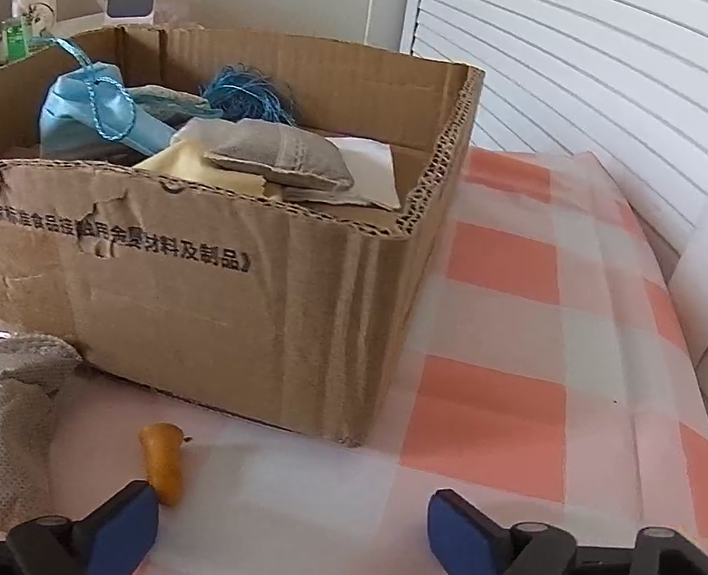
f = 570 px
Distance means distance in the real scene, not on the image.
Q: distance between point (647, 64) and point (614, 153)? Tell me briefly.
That's roughly 8.2 cm.
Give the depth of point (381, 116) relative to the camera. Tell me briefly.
About 36.2 cm.
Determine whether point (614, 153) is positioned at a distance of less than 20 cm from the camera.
No
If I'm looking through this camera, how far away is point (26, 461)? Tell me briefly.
Approximately 13.6 cm.
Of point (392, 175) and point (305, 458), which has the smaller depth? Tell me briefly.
Point (305, 458) is in front.
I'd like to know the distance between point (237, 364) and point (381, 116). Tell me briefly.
I'd say 24.5 cm.
